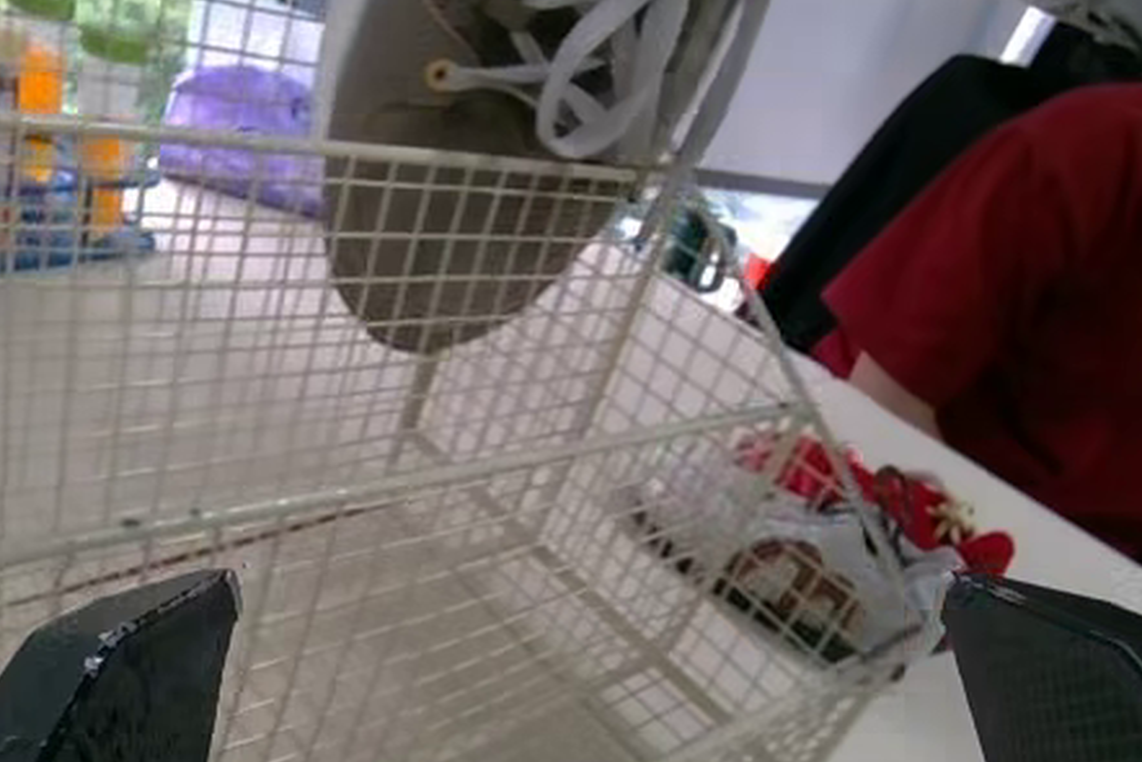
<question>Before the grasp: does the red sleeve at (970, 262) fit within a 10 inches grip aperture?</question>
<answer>yep</answer>
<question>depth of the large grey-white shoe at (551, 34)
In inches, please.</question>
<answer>9.8 inches</answer>
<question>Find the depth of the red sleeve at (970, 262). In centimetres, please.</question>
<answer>88.5 centimetres</answer>
